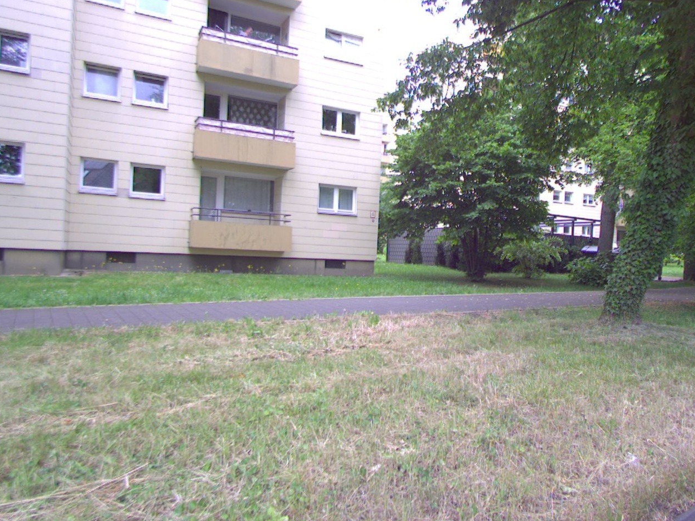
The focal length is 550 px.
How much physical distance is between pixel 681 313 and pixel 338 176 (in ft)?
40.0

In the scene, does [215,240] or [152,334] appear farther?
[215,240]

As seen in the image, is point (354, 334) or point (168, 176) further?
point (168, 176)

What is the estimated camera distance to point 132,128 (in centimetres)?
1698

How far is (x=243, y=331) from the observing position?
7.42m

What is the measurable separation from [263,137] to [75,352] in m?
12.9

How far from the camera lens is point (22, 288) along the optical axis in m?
11.7

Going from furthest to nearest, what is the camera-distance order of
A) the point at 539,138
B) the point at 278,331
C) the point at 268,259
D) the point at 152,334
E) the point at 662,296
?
1. the point at 268,259
2. the point at 662,296
3. the point at 539,138
4. the point at 278,331
5. the point at 152,334

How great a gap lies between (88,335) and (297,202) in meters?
12.6

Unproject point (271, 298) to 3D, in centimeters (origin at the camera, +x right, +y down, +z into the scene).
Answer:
(-149, 72, 1125)

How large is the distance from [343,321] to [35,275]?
371 inches

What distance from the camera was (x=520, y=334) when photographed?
286 inches

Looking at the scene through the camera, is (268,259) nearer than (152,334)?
No

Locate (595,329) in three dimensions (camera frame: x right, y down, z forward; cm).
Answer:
(368, 99, 776)

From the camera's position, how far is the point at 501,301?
11.7m

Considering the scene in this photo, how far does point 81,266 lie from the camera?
54.7ft

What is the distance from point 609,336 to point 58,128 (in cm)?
1404

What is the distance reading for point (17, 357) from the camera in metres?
5.31

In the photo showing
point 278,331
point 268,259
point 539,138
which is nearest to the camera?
point 278,331

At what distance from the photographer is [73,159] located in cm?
1643

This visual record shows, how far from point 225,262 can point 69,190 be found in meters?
4.69

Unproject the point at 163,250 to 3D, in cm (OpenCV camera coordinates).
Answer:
(-552, -28, 1741)

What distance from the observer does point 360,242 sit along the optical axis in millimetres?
19844
